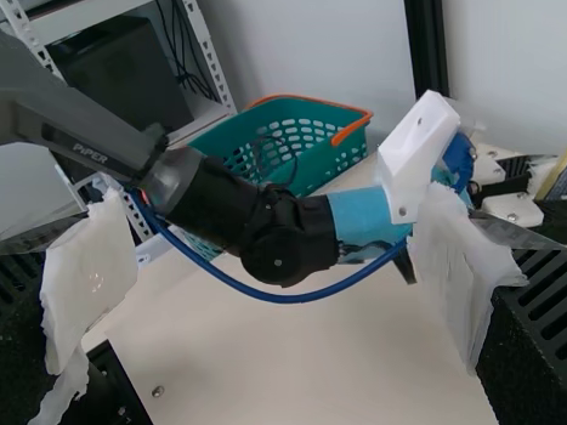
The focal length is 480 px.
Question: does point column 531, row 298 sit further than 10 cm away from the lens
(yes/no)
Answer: No

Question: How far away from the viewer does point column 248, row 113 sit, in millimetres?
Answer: I'd say 940 mm.

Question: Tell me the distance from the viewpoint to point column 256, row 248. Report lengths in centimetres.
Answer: Approximately 34.8 cm.

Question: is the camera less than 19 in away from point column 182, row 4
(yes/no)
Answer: No

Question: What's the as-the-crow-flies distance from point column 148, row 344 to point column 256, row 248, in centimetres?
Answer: 32.8 cm or so.

